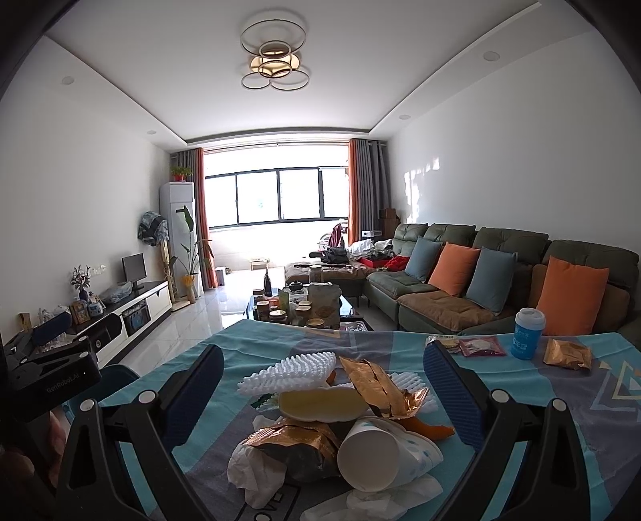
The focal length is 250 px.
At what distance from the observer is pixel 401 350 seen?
15.50 inches

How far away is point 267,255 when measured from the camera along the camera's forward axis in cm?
504.9

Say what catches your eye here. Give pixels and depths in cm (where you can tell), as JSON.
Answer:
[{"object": "foil packet", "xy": [569, 355]}, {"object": "paper cup", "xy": [381, 453], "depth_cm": 13.3}, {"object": "table", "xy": [584, 414]}, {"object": "blue cup", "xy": [529, 333], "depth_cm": 28.7}]

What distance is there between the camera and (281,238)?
5057mm

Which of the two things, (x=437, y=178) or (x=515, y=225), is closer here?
(x=515, y=225)

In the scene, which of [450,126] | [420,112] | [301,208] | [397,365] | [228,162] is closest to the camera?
[397,365]

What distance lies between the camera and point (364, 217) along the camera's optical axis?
385.9 centimetres

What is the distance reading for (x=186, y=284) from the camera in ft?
10.085

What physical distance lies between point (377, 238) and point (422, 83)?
2366 mm

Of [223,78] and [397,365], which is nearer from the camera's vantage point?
[397,365]

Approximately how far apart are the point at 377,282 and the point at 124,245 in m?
2.799

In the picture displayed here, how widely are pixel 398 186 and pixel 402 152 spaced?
22.05 inches

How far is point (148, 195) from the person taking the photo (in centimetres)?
264.5

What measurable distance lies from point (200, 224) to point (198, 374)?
12.916 feet

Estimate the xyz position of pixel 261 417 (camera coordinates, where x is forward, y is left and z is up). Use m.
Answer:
(0.252, 0.072, -0.165)

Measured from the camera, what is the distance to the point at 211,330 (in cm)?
226.4

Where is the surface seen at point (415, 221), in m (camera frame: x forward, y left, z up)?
(3.138, -1.274, 0.774)

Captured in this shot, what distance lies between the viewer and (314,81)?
190.0 centimetres
